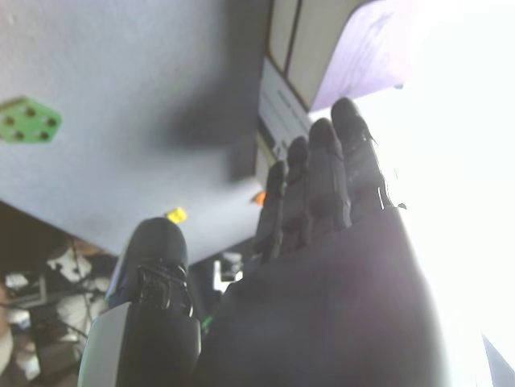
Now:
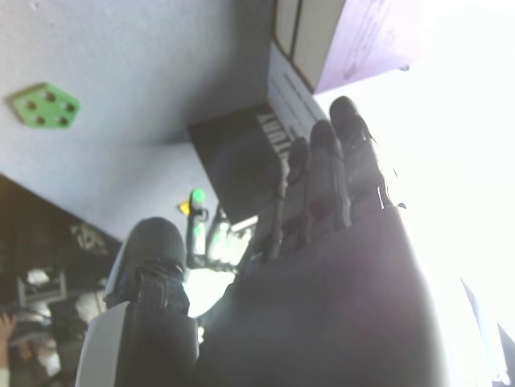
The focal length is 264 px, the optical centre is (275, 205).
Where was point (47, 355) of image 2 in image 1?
[26, 359]
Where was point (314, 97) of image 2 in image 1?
[309, 115]
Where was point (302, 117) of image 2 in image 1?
[296, 133]
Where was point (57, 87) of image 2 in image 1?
[37, 101]
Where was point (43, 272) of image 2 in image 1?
[22, 275]
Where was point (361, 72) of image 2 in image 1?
[357, 91]
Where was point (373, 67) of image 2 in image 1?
[368, 87]
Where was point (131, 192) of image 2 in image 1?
[116, 202]
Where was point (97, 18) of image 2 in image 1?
[82, 32]
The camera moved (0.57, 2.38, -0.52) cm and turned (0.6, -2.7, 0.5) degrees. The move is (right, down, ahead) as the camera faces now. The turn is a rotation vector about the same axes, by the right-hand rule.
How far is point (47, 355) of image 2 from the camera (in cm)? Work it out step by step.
Match in image 1: (26, 359)
Lens distortion: too large to triangulate
Estimated depth ≈ 166.5 cm
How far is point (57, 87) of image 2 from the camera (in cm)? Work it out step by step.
Match in image 1: (37, 101)
Lens distortion: small
With the camera's turn undone = (37, 101) rotated by (-0.6, 2.7, -0.5) degrees = (59, 110)
Disparity in y = 110 - 87 = 23 px
Pixels from centre = 110 - 205 = -95 px
Depth = (focal length * move down - pixels from centre * move ahead) / disparity = (264 * 2.38 - (-95) * (-0.52)) / 23 = (628.32 - 49.4) / 23 = 578.92 / 23 = 25.2 cm
